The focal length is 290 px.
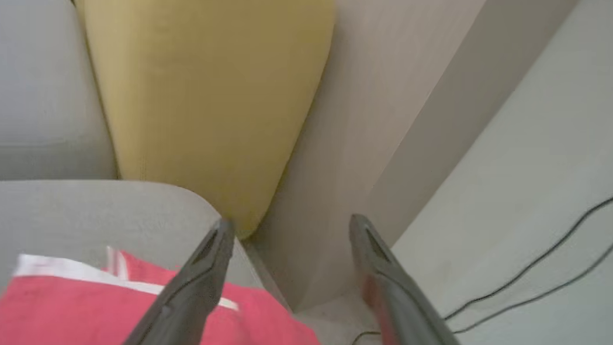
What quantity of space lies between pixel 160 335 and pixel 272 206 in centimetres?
61.7

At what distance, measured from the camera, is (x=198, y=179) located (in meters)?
0.499

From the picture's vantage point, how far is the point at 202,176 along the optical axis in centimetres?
50.1

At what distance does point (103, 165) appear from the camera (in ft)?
1.434

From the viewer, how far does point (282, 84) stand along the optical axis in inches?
18.70

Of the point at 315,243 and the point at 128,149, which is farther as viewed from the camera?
the point at 315,243

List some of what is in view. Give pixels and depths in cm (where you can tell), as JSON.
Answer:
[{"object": "yellow cushion", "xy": [205, 90], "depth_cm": 41.8}, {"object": "garment", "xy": [106, 330]}, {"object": "beige wall", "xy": [409, 113], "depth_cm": 41.5}]

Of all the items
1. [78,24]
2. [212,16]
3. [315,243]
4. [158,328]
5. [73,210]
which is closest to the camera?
[158,328]

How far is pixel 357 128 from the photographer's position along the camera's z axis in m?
0.484

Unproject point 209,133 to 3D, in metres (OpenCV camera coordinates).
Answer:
(-0.155, -0.063, 0.460)

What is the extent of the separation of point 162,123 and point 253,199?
0.801 ft

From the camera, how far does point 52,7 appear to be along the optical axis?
806mm

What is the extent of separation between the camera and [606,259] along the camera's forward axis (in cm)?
42.2

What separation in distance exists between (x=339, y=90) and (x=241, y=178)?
0.774ft

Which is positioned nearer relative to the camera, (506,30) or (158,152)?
(506,30)

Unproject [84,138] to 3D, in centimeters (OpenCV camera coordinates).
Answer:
(-34.0, -5.3, 42.2)

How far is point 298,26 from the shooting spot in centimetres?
43.2

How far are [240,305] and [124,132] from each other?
0.362 metres
